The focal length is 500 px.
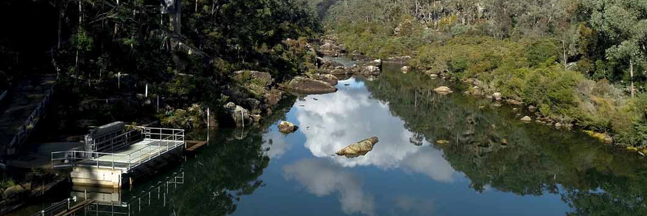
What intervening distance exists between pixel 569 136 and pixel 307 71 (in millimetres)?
42146

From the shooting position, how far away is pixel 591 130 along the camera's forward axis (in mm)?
41400

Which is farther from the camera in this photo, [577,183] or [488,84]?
[488,84]

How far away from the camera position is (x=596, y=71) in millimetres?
51264

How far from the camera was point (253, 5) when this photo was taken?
66.3 metres

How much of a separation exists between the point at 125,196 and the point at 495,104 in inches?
1780

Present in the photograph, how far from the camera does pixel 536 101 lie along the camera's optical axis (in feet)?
166

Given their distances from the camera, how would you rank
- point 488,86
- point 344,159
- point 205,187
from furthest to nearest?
point 488,86
point 344,159
point 205,187

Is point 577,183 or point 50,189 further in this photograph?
point 577,183

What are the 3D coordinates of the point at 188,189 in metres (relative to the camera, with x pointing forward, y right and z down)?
(27.26, -7.41, 4.49)

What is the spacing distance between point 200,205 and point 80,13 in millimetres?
19245

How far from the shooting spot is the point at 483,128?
154ft

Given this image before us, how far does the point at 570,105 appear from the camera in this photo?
43.3 meters

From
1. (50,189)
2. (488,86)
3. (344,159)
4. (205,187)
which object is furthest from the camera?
(488,86)

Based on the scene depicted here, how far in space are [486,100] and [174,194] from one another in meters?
45.1

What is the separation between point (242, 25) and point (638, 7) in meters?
41.6

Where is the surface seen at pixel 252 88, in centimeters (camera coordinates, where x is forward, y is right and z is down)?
(5165, -738, -204)

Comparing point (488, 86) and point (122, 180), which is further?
point (488, 86)

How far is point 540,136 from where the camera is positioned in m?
42.3

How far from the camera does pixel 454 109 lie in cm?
5601

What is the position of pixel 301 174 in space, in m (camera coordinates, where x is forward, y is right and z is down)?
(31.66, -1.39, 4.23)

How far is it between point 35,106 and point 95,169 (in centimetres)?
691

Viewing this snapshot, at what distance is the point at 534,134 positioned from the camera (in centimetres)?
4314
